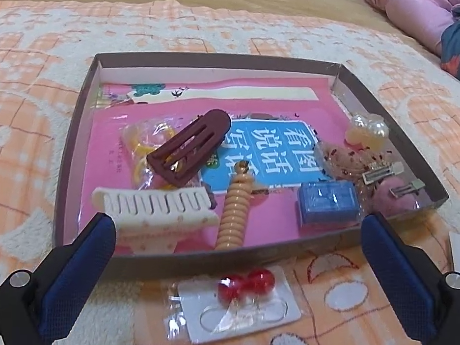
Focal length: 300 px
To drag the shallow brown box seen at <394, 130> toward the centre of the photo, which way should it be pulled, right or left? Left
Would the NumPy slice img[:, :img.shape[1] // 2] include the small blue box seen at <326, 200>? No
